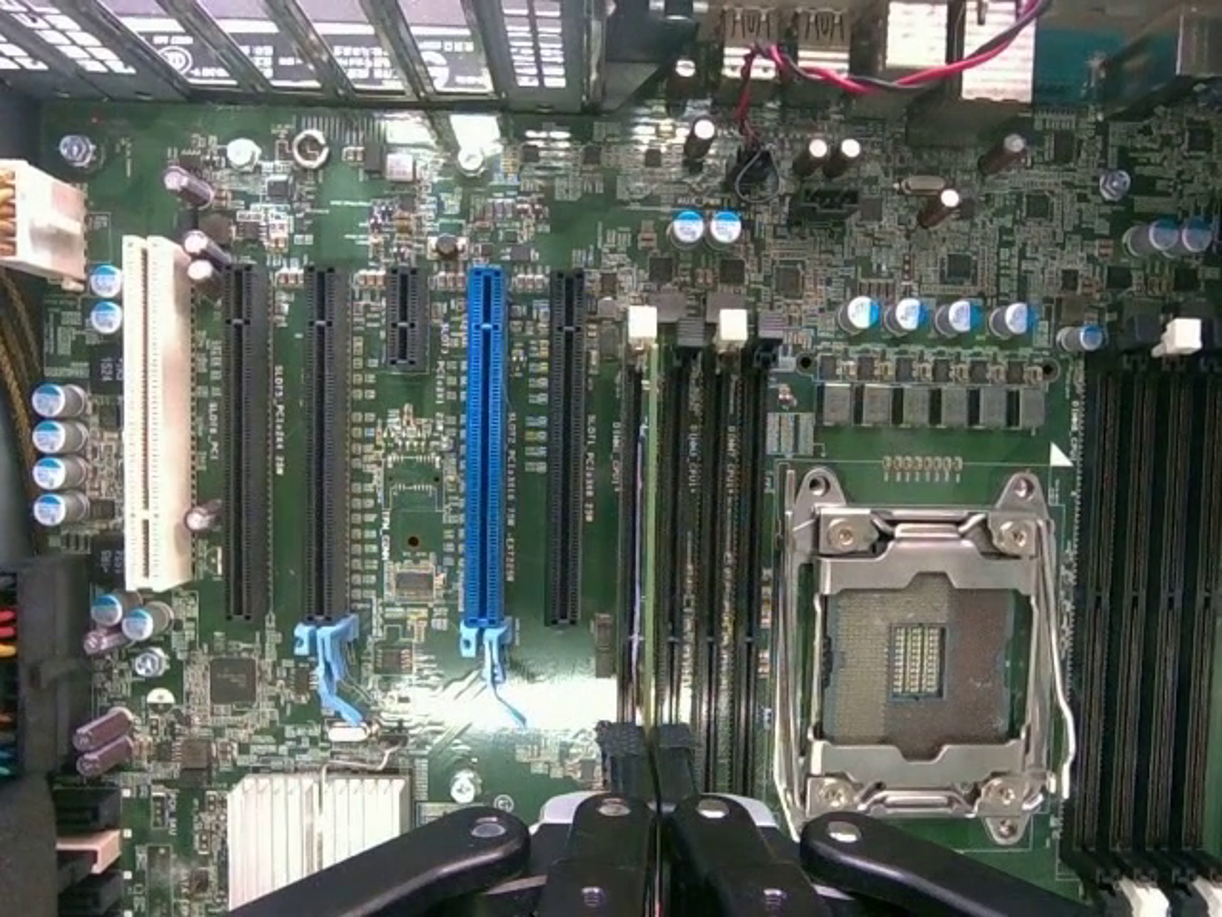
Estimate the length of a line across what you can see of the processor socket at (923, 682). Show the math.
Real span ≈ 8.4 cm
Edge pixels: (920, 814), (929, 507)
Apparent span = √((929 - 920)² + (814 - 507)²) = 307 px
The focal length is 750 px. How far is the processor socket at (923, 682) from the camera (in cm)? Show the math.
Depth = focal length · real span / apparent span = 750 · 8.4 / 307 = 20.5 cm
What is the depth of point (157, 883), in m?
0.201
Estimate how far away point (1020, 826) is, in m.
0.208
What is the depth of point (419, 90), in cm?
18.6
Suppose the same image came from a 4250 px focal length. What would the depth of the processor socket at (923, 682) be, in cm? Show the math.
Depth = focal length · real span / apparent span = 4250 · 8.4 / 307 = 116.3 cm
